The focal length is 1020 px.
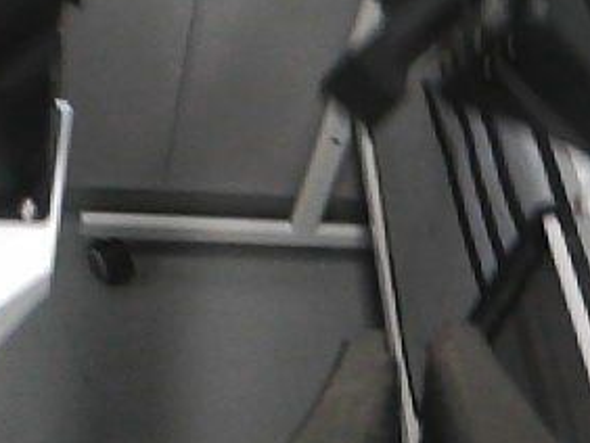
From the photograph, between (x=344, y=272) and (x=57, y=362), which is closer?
(x=57, y=362)

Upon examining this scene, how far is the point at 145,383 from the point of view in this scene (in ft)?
4.376

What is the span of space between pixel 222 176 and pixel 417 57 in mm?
1087

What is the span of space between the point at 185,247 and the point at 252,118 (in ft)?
0.933

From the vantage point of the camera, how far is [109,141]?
4.227 feet

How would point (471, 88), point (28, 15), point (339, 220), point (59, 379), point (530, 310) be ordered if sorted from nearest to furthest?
point (471, 88)
point (28, 15)
point (530, 310)
point (59, 379)
point (339, 220)

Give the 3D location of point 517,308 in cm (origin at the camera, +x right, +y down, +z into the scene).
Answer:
(15.6, 6.1, 71.4)

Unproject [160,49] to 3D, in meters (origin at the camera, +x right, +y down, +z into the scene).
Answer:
(-0.150, -0.193, 1.159)

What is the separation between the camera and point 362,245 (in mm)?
1432

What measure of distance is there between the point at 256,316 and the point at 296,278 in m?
0.085

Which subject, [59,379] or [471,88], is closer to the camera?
[471,88]

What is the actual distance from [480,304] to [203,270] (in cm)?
76.0

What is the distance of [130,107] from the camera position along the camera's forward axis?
1239 millimetres

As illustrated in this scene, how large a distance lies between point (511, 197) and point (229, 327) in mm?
772

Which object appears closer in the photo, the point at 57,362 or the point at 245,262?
the point at 57,362

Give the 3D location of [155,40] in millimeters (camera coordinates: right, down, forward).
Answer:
(-154, -201, 1150)

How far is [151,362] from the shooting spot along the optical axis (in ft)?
4.433

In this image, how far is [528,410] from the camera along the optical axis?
9.6 cm

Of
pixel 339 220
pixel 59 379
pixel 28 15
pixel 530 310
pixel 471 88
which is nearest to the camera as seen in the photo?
pixel 471 88

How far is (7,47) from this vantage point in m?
0.444

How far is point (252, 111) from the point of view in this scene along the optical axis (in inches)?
48.84

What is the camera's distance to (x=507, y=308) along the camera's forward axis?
0.722 metres

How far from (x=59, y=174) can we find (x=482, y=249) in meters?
0.312
